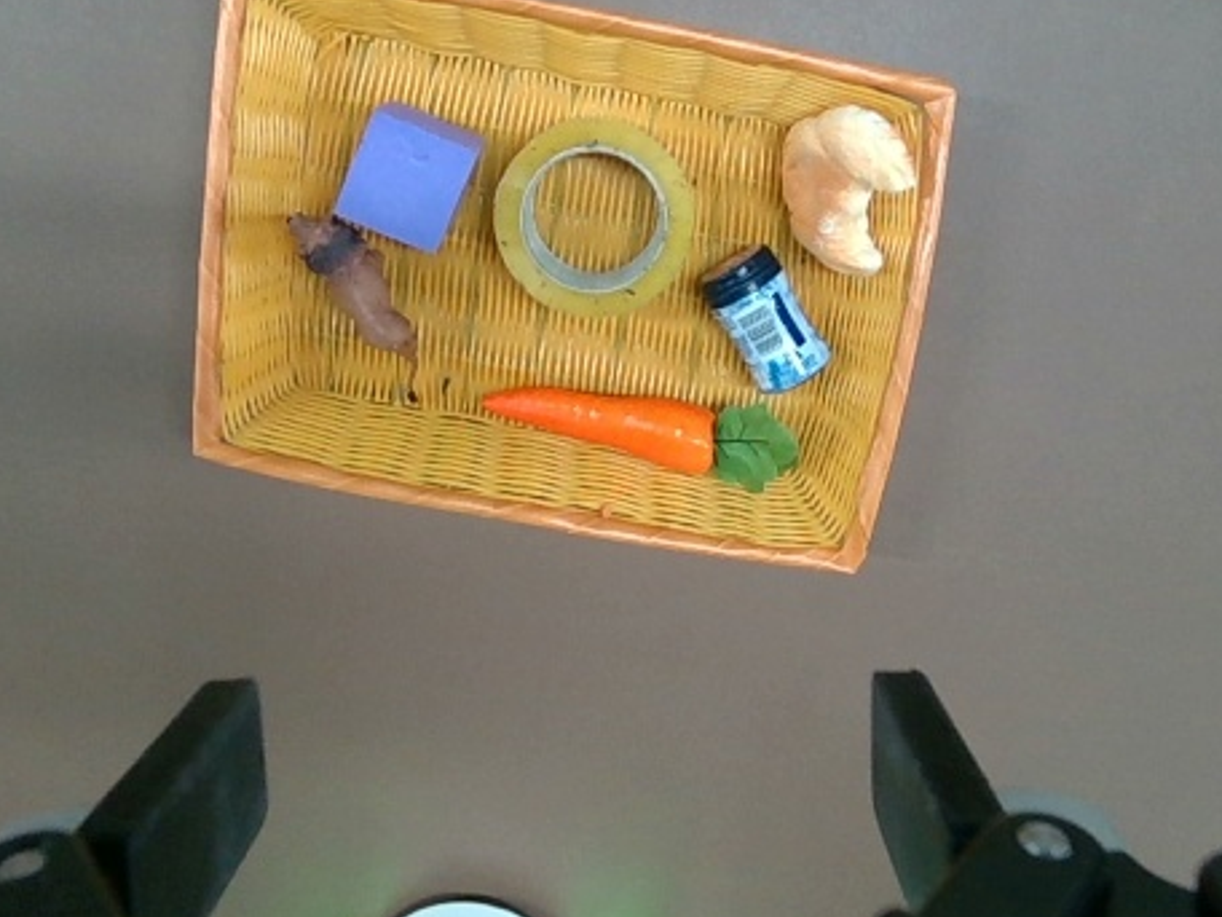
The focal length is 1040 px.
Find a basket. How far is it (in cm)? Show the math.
Location: (325, 41)
Edge pixels: (205, 201), (917, 331)
Apparent size = sqrt((917 - 205)^2 + (331 - 201)^2) = 724 px
True size ≈ 39.6 cm
Distance = focal length * true size / apparent size = 1040 * 39.6 / 724 = 56.9 cm
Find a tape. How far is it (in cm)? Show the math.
Location: (582, 293)
Edge pixels: (524, 148), (664, 288)
Apparent size = sqrt((664 - 524)^2 + (288 - 148)^2) = 198 px
True size ≈ 11.0 cm
Distance = focal length * true size / apparent size = 1040 * 11.0 / 198 = 57.8 cm
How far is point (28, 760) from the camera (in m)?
0.688
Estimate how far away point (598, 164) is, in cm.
62.0
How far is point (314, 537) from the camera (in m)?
0.663
